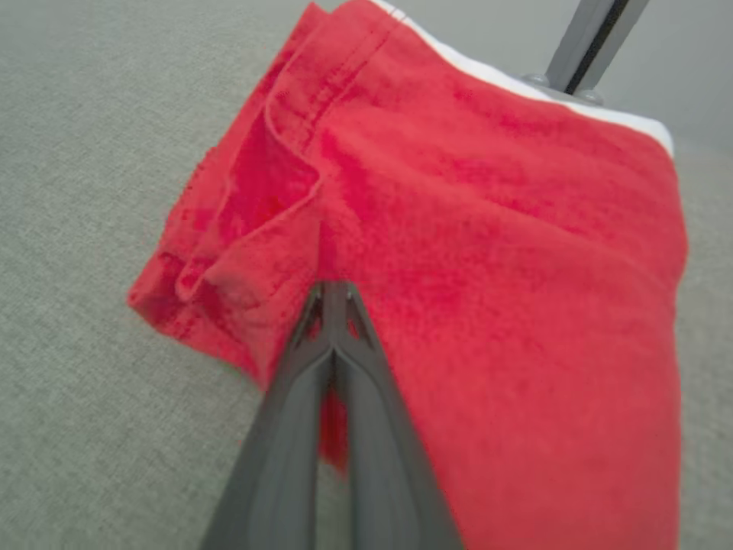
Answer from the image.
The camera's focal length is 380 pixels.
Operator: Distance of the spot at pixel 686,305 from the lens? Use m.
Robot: 0.156
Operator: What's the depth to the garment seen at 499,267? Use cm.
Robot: 10.2
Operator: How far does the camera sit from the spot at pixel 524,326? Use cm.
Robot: 9.8
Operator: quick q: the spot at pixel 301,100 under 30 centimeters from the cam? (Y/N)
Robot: Y
